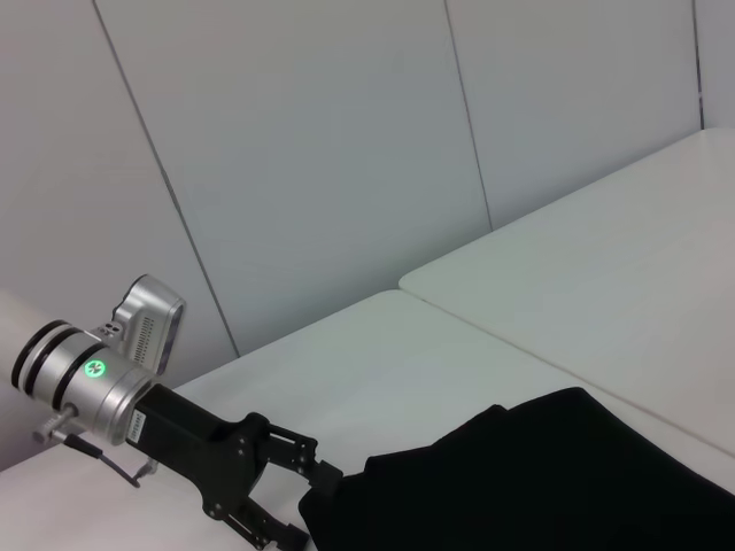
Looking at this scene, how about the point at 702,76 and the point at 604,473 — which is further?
the point at 702,76

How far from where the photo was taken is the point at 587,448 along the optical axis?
19.90 inches

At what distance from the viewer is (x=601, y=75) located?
96.0 centimetres

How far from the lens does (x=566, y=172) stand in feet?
3.260

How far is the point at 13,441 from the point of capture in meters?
0.773

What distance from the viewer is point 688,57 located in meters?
1.004

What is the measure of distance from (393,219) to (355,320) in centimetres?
16.1

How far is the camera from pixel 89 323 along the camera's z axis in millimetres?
785

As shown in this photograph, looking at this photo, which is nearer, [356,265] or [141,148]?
[141,148]

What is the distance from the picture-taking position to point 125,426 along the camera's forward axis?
1.524 feet

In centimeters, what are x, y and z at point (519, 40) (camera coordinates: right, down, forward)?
(18.4, -30.2, 89.3)

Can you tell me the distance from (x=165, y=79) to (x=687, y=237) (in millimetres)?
590

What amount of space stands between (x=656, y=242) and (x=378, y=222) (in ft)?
1.086

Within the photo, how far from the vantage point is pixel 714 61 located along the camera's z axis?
0.988m

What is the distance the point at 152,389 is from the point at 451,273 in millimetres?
457

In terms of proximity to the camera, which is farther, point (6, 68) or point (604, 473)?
point (6, 68)

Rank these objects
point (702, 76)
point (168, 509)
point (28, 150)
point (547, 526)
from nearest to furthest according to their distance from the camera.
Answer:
point (547, 526)
point (168, 509)
point (28, 150)
point (702, 76)

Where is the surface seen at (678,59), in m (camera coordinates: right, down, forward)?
(0.431, -0.311, 1.000)

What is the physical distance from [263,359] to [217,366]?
0.099 meters

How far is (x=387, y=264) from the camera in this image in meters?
0.920

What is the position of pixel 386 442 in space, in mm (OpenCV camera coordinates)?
(10, 139, 583)

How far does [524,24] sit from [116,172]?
52.8 cm

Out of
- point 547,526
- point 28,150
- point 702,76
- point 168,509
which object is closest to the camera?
point 547,526
